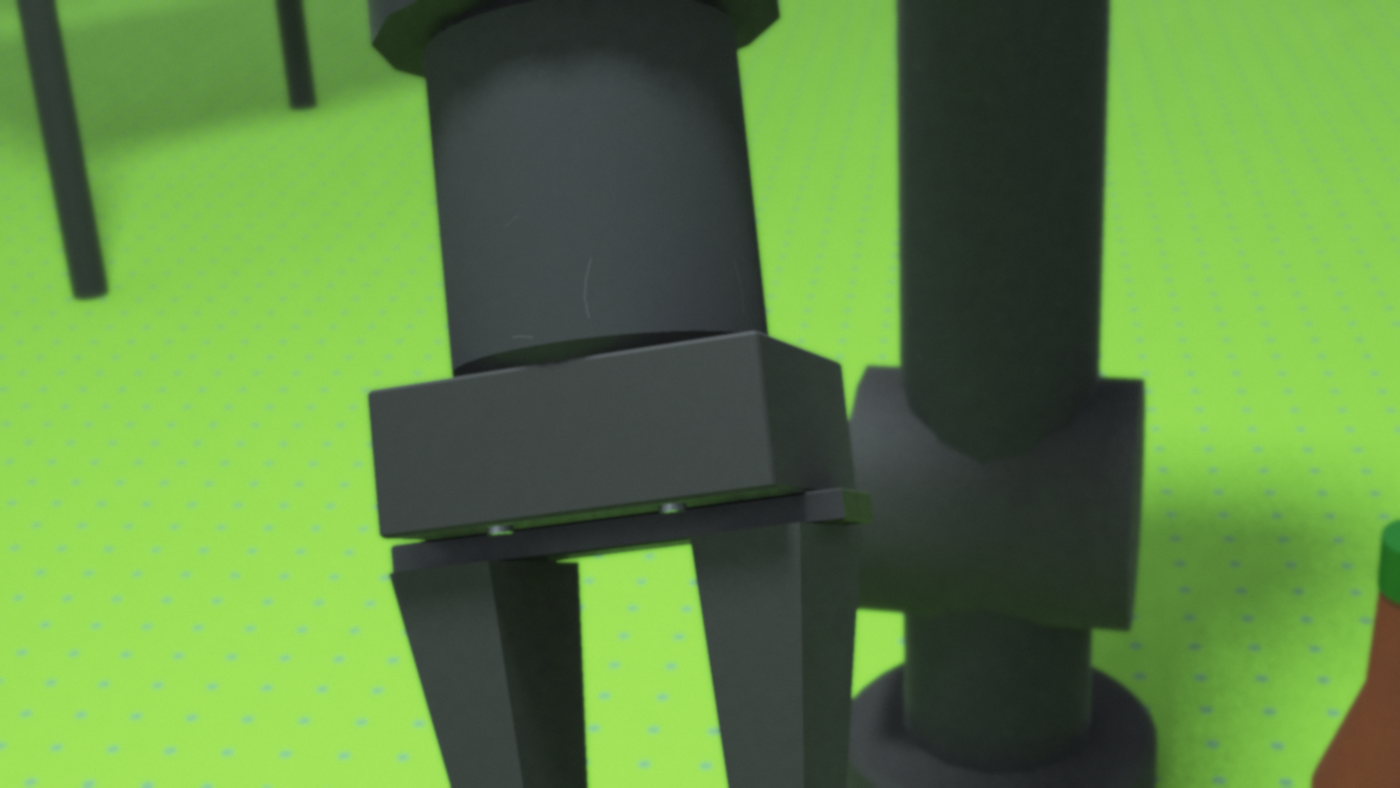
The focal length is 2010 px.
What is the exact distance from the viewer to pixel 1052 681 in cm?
83.7

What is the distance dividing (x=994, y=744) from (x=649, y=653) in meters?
0.234

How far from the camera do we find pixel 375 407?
0.373 metres

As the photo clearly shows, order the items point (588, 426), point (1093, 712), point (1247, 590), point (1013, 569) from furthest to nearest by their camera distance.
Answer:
point (1247, 590), point (1093, 712), point (1013, 569), point (588, 426)

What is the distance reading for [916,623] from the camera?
2.777 feet

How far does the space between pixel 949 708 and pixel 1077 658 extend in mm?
58

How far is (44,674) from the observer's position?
103.8 centimetres

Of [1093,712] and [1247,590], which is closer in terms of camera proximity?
[1093,712]

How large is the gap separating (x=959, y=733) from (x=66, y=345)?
2.835 ft

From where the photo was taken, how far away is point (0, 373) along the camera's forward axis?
142.7cm

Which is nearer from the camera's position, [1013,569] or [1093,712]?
[1013,569]

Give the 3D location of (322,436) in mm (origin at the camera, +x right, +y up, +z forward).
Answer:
(-243, -27, 1295)

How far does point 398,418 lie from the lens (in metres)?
0.371

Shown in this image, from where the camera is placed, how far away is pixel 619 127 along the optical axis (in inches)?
14.35

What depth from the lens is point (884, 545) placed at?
805 mm

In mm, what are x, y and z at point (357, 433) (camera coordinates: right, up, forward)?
(-221, -25, 1297)

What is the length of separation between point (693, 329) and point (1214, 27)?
1.908 m

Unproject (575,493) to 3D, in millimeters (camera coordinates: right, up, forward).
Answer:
(-22, -18, 359)

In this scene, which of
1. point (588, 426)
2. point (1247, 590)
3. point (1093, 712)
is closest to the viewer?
point (588, 426)

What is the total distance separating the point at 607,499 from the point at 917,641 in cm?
51.2

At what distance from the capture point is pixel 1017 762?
2.782 feet

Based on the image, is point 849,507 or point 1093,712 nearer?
point 849,507

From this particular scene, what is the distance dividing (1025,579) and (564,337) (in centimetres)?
47.1
